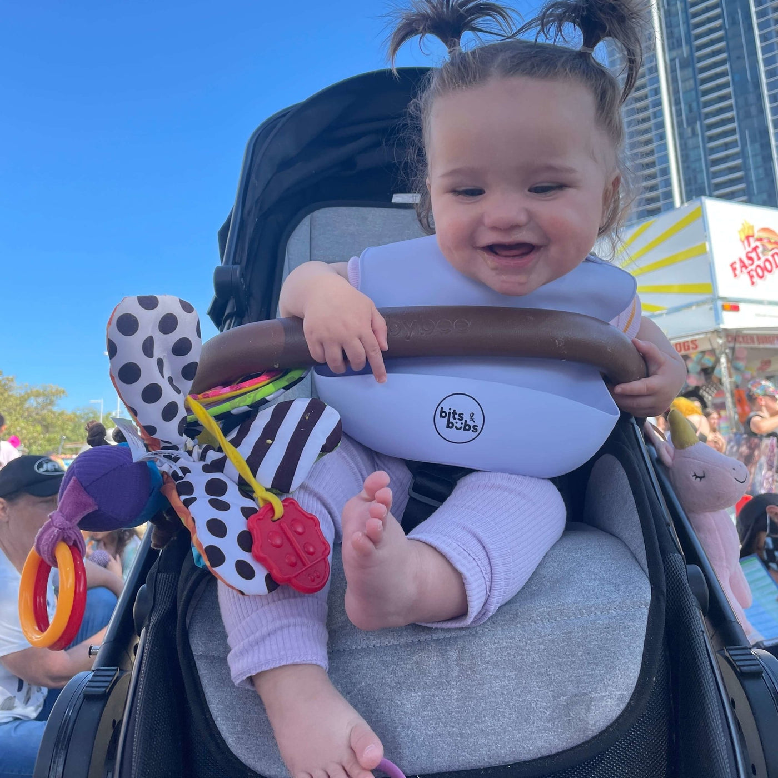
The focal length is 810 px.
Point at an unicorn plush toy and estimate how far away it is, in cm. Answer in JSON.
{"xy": [709, 505], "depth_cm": 81.0}
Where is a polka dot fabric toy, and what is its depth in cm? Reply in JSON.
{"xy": [198, 468], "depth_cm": 58.7}
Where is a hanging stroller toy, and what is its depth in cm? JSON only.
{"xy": [188, 470], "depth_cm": 58.1}
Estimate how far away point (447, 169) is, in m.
0.664
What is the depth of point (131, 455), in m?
0.563
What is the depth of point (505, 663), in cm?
54.0
